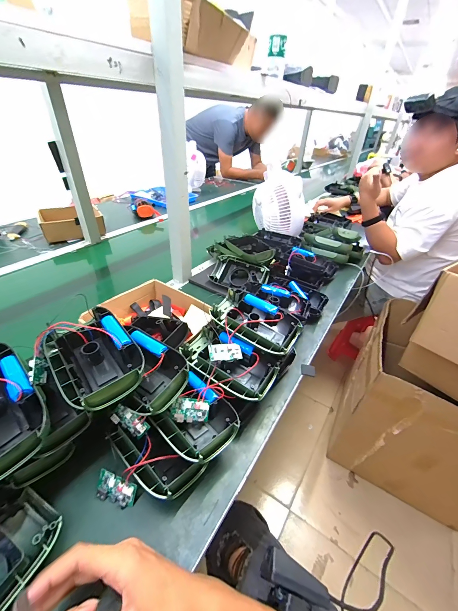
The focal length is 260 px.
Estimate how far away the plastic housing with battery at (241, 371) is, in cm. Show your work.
Opposite edges: (191, 338), (271, 388)
Actual size: about 16.2 cm
Apparent size = sqrt((271 - 191)^2 + (388 - 338)^2) = 94 px
Depth = focal length * actual size / apparent size = 260 * 16.2 / 94 = 44.8 cm
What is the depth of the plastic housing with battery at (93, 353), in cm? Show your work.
Opposite edges: (83, 314), (120, 400)
Actual size: about 12.5 cm
Apparent size = sqrt((120 - 83)^2 + (400 - 314)^2) = 94 px
Depth = focal length * actual size / apparent size = 260 * 12.5 / 94 = 34.6 cm
